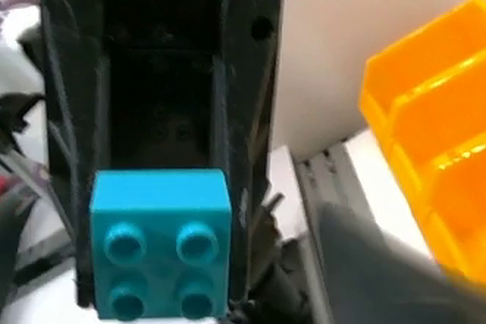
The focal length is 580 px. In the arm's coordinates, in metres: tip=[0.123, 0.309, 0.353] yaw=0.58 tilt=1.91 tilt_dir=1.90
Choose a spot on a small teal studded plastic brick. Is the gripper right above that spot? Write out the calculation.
Small teal studded plastic brick: at (162, 223)
Where the gripper would land: (166, 216)
Offset right in the image ≈ 0.006 m
Offset up in the image ≈ -0.018 m
Image right, in the arm's axes = (cos(yaw), sin(yaw)) = (cos(0.58), sin(0.58)) = (0.836, 0.548)
Image up, in the arm's axes = (-sin(yaw), cos(yaw)) = (-0.548, 0.836)
Move = offset right × image right + offset up × image up = 0.006 × (0.836, 0.548) + (-0.018) × (-0.548, 0.836) = (0.015, -0.012) m
New position = tip + move = (0.123, 0.309) + (0.015, -0.012) = (0.138, 0.297) m
Distance to move = √(0.015² + (-0.012)²) = 0.019 m
Lined up (within 0.02 m)? 0.019 < 0.02, so yes
